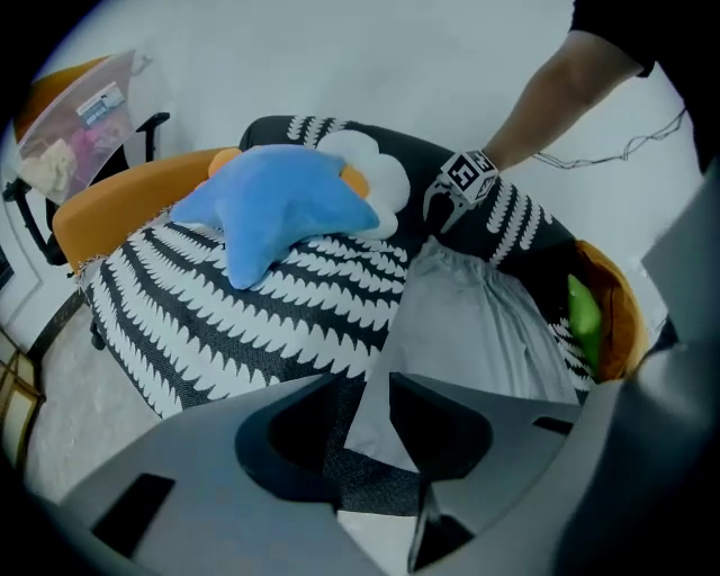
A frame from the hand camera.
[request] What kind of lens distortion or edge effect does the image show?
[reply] Fisheye distortion with dark corners
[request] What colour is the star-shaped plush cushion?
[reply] The star-shaped cushion is blue.
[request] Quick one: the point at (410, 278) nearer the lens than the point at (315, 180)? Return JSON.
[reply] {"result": false}
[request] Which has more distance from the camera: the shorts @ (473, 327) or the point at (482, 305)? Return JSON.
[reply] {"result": "point at (482, 305)"}
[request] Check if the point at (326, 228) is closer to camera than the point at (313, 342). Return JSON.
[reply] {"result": false}
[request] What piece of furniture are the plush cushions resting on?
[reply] A sofa with a patterned cover
